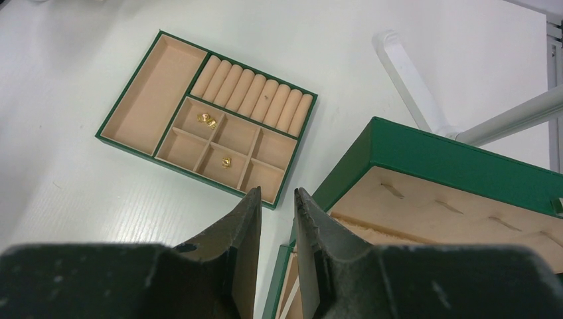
left or right: which way must the white rack stand at [538, 109] be moved to line up with the gripper? Answer in JSON.
=> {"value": "left"}
The white rack stand at [538, 109]: which way does the box at [208, 116] have to move to get there, right or left? Answer in JSON.
=> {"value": "right"}
moving the gripper 7 centimeters forward: do the fingertips end up past the box at [208, 116]? Answer in JSON.
=> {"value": false}
